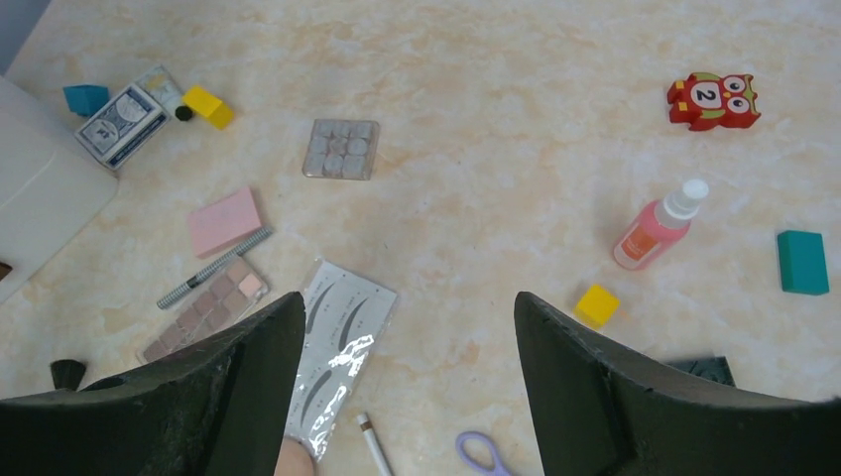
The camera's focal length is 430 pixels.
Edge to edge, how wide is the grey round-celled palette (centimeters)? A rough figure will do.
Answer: 7
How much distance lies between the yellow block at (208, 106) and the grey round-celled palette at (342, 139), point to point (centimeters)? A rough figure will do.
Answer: 16
